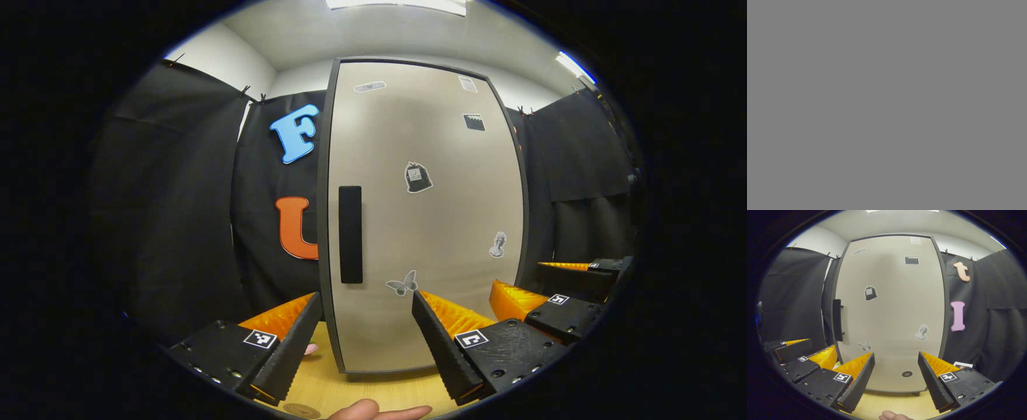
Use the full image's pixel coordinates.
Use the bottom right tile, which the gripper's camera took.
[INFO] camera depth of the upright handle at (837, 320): 264 mm
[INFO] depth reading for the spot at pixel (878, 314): 277 mm
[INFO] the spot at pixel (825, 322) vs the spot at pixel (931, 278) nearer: The spot at pixel (931, 278)
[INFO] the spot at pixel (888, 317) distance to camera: 272 mm
